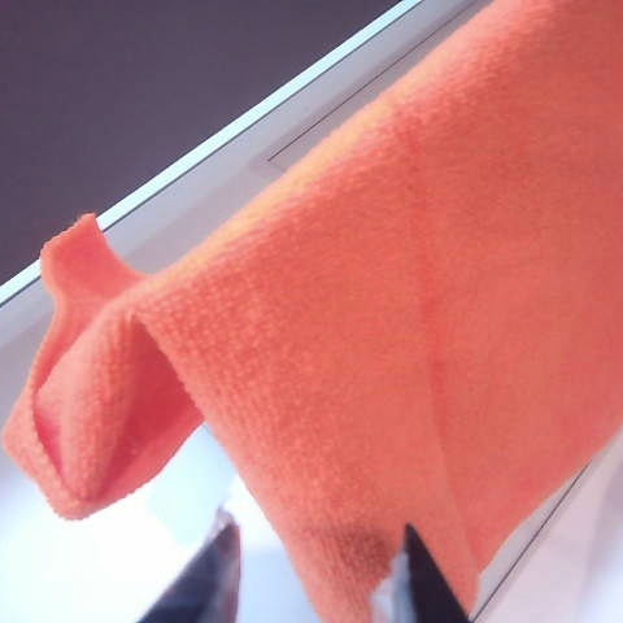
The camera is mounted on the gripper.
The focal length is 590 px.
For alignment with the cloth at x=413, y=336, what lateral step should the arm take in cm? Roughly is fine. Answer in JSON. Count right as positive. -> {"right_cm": 2}
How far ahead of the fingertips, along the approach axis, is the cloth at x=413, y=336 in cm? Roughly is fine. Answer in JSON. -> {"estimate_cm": 8}
